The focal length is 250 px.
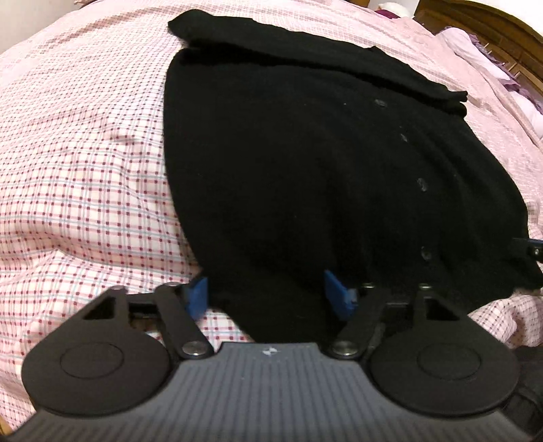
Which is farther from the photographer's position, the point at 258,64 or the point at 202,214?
the point at 258,64

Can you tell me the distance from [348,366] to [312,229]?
0.091m

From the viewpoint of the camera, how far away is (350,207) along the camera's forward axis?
0.143 meters

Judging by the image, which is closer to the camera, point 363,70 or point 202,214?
point 202,214

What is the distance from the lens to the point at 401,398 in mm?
39

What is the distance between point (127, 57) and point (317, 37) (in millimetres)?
302

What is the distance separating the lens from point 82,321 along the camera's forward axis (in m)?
0.061

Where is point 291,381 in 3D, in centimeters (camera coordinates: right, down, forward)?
(0.5, 3.8, 5.0)

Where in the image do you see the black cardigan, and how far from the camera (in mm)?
[305, 177], 150 mm

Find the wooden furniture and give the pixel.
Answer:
(475, 20)

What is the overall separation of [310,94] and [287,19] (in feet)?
1.157

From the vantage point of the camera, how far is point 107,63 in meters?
0.191

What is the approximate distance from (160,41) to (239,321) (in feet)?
1.009

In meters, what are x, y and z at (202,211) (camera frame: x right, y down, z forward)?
(-0.036, -0.002, 0.133)

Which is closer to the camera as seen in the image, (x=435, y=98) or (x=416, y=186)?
(x=416, y=186)

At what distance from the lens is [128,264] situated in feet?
0.406

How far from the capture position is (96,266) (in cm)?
11.6

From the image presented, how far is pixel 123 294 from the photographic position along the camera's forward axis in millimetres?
87

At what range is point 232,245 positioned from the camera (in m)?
0.132
